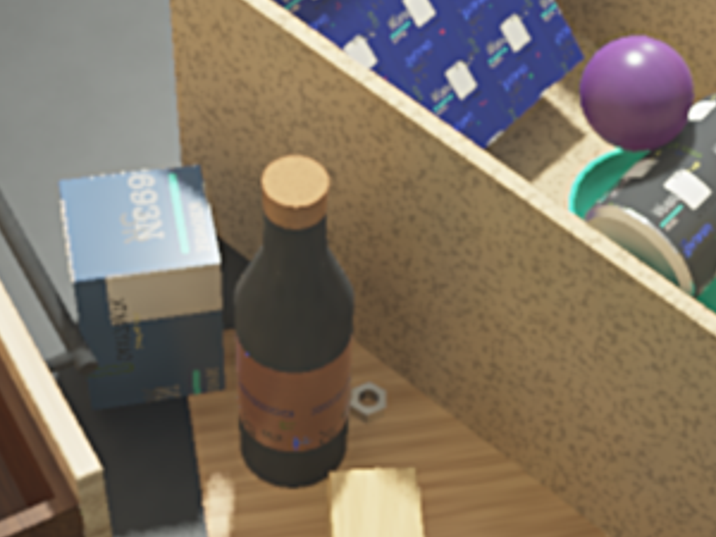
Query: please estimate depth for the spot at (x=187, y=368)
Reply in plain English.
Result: The spot at (x=187, y=368) sits 104.7 centimeters from the camera.
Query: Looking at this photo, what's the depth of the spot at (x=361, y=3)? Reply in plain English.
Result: Seen from the camera, the spot at (x=361, y=3) lies at a depth of 107.6 centimeters.
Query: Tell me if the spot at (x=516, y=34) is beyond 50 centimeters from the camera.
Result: Yes
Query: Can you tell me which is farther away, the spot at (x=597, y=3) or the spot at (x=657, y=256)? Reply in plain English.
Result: Of the two, the spot at (x=597, y=3) and the spot at (x=657, y=256), the farther is the spot at (x=597, y=3).
